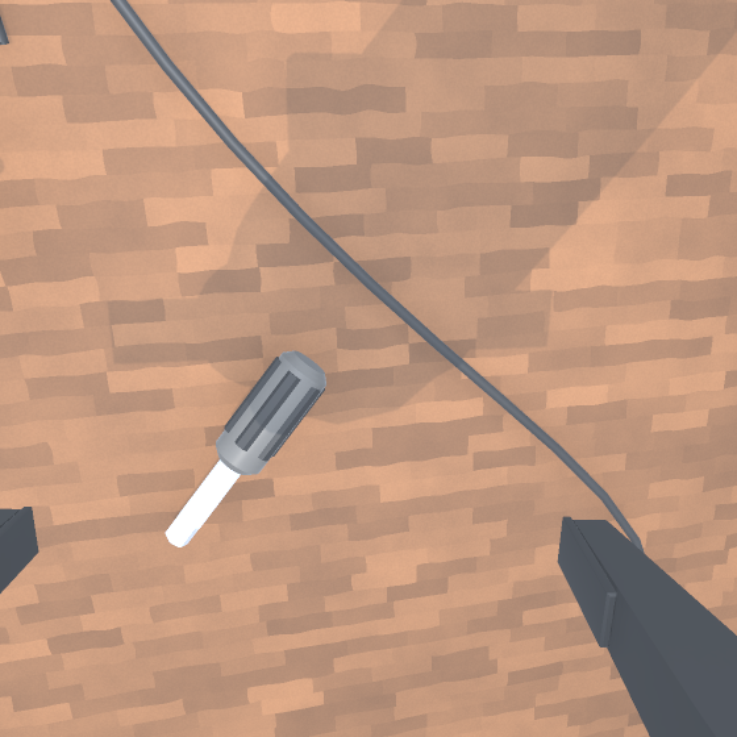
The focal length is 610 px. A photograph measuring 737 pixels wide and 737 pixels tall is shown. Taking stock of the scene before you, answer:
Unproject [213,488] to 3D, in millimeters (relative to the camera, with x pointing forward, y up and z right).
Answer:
(222, -44, -56)

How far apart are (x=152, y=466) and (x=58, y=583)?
2.40 inches

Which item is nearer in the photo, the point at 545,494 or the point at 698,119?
the point at 698,119

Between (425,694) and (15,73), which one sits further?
(425,694)

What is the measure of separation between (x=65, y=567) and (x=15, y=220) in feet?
0.429

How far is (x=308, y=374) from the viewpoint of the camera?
21.2 centimetres

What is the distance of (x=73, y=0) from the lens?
0.185 m

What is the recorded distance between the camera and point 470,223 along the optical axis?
0.226m

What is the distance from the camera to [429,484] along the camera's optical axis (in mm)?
255

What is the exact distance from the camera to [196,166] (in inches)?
8.04

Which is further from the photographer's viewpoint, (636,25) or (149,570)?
(149,570)

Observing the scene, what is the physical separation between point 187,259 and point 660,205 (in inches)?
7.06

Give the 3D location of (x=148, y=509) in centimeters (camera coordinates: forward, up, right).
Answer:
(23.6, -5.4, -8.5)

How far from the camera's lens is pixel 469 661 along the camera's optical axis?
0.938 ft

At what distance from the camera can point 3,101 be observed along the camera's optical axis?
7.45 inches

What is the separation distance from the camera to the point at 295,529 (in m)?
0.250

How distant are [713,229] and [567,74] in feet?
0.287
